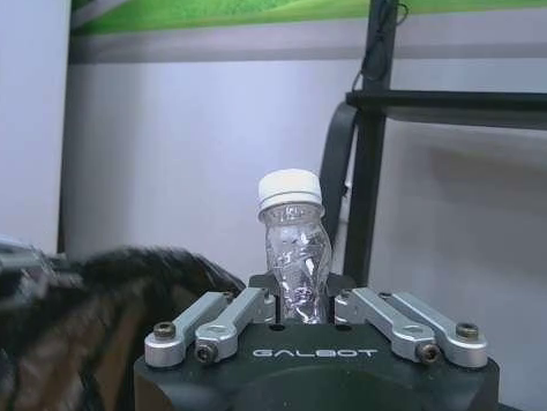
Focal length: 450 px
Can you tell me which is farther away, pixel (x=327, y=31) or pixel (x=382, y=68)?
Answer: Pixel (x=327, y=31)
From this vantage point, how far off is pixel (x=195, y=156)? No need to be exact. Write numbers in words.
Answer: One hundred fourteen centimetres
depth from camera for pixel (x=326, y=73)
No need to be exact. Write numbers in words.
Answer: Ninety-four centimetres
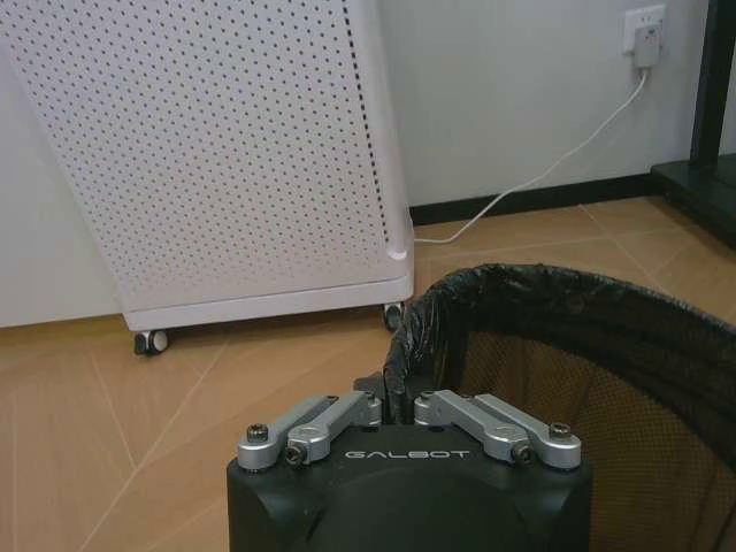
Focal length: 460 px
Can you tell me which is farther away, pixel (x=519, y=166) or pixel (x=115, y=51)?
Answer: Pixel (x=519, y=166)
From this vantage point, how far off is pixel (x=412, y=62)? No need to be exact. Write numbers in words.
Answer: One hundred ten centimetres
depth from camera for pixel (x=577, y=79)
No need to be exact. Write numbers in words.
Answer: One hundred seven centimetres
